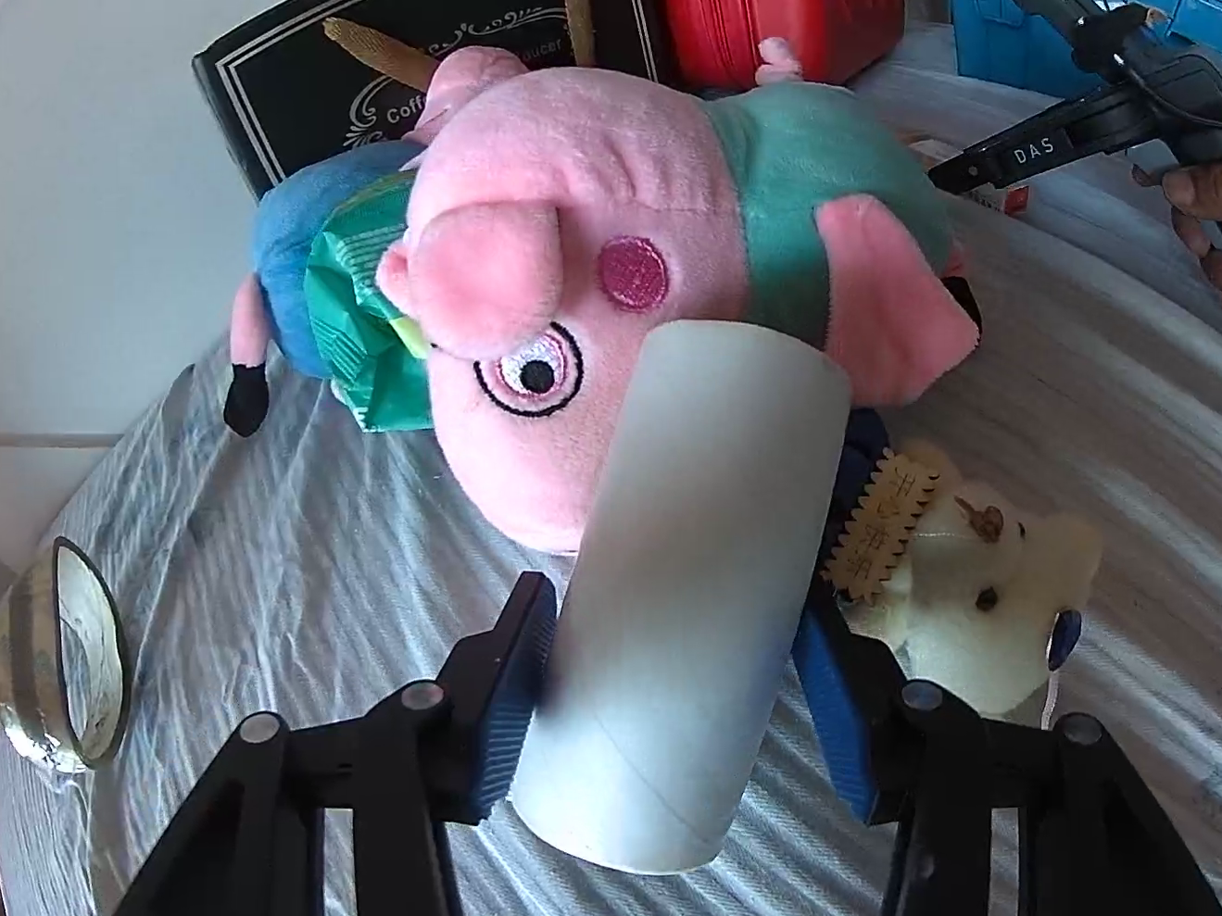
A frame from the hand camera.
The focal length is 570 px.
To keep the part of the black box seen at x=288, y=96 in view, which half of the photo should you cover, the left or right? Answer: Right.
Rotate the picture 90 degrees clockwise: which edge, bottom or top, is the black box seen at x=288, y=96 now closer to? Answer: Top.
